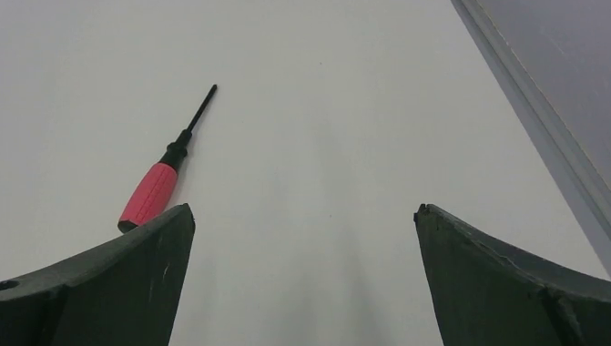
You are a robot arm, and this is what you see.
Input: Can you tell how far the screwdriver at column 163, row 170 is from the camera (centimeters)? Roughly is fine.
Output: 29 cm.
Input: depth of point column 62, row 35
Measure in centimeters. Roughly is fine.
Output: 41 cm.
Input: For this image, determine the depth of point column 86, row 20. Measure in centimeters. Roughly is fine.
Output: 42 cm.
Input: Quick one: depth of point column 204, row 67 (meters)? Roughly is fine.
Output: 0.38 m.
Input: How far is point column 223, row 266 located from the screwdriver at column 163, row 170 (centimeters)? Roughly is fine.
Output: 8 cm.
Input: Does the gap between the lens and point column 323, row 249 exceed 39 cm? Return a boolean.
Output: False
